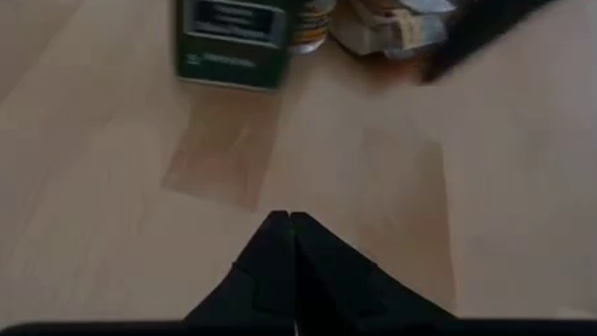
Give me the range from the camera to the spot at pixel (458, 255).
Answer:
19.4 centimetres
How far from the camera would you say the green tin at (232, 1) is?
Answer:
18.5 centimetres
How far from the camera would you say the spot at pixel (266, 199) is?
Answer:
18.9 centimetres
